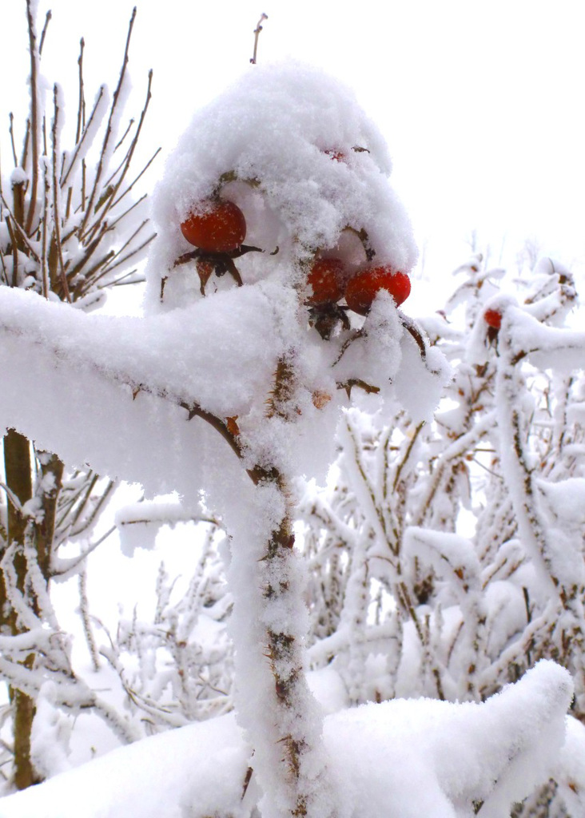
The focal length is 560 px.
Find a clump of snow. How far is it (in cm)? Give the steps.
Pixel: (282, 177)
Opposite edges: (155, 197), (388, 160)
Span in pixels = √((388 − 155)² + (197 − 160)²) = 236 px
Real span ≈ 8.7 cm
Depth = focal length × real span ÷ span in pixels = 560 × 8.7 ÷ 236 = 20.6 cm
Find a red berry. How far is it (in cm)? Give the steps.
Pixel: (215, 226)
Opposite edges: (181, 227), (244, 226)
Span in pixels = √((244 − 181)² + (227 − 226)²) = 63 px
Real span ≈ 2.2 cm
Depth = focal length × real span ÷ span in pixels = 560 × 2.2 ÷ 63 = 19.6 cm
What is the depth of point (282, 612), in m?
0.177
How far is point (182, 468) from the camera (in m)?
0.190
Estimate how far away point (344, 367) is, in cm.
21.5
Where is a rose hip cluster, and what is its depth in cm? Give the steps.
Pixel: (321, 274)
Opposite edges: (181, 225), (399, 305)
Span in pixels = √((399 − 181)² + (305 − 225)²) = 232 px
Real span ≈ 8.6 cm
Depth = focal length × real span ÷ span in pixels = 560 × 8.6 ÷ 232 = 20.8 cm
